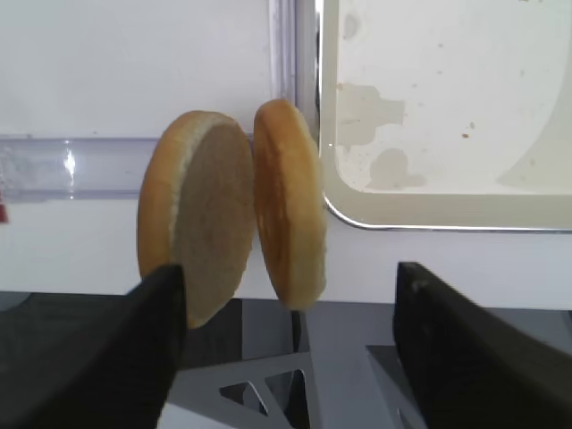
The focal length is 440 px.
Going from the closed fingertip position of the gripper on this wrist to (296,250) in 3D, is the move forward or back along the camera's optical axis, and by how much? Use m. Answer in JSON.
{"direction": "forward", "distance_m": 0.033}

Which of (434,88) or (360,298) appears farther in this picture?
(360,298)

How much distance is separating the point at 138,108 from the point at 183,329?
0.145 m

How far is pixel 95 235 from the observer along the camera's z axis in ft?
0.838

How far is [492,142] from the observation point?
221mm

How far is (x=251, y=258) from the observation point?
25.4 centimetres

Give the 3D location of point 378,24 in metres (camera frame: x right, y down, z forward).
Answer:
(0.043, -0.079, 0.206)

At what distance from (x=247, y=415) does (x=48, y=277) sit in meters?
0.174

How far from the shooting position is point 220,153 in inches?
7.19

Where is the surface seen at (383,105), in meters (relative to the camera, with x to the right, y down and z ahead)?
(0.048, -0.044, 0.219)

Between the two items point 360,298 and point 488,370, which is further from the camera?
point 360,298

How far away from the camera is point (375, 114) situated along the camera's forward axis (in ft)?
0.723

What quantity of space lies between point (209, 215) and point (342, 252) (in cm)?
9.8

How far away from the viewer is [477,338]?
78 millimetres

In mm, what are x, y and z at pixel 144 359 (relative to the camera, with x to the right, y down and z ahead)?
(-30, 34, 91)

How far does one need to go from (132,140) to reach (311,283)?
13.2 centimetres

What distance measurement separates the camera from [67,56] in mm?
221

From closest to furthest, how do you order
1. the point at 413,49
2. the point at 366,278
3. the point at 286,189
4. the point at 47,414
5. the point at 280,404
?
the point at 47,414, the point at 286,189, the point at 413,49, the point at 366,278, the point at 280,404

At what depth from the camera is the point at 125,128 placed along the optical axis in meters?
0.232

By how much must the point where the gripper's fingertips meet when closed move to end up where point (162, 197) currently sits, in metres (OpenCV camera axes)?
(-0.043, -0.027, 0.026)

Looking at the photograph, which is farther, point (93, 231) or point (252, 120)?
point (93, 231)

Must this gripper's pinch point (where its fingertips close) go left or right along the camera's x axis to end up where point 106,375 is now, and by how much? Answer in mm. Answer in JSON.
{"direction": "left", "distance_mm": 31}

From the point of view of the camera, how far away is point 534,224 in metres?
0.212

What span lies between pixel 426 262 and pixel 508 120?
8.7cm

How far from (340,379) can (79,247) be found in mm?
318

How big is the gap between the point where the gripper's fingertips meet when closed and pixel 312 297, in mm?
47

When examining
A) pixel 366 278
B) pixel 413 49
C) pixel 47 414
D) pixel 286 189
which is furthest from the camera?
pixel 366 278
